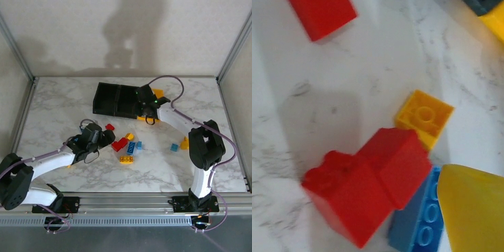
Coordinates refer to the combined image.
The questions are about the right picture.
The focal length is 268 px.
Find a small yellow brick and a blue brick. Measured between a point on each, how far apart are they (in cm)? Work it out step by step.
Small yellow brick: pixel (425, 118), depth ≈ 19.7 cm
Blue brick: pixel (416, 225), depth ≈ 18.0 cm
Gap across the image ≈ 7.3 cm
Depth gap = 19.7 − 18.0 = 1.7 cm
Distance = √(gap across the image² + depth gap²) = √(7.3² + 1.7²) = 7.5 cm
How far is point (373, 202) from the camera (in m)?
0.149
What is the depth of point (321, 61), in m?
0.171
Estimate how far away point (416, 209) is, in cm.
18.5
